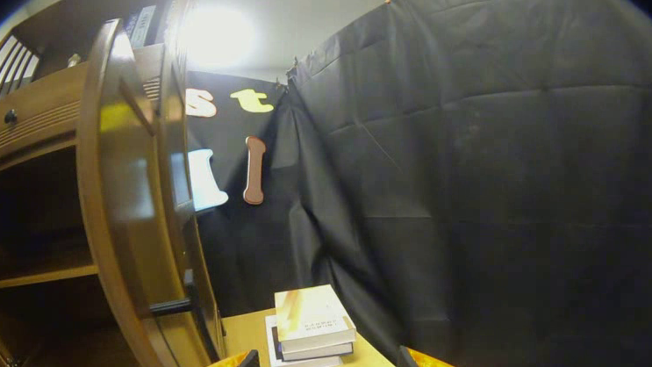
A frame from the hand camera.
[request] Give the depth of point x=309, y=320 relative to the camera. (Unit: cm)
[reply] around 56.4 centimeters
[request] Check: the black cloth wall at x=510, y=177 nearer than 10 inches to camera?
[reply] no
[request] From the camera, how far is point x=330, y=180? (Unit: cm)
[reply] around 124.4 centimeters
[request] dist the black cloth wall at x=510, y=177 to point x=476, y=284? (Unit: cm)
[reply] around 33.3 centimeters
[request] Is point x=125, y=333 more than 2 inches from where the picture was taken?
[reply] yes
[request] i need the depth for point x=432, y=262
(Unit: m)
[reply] around 0.760 meters
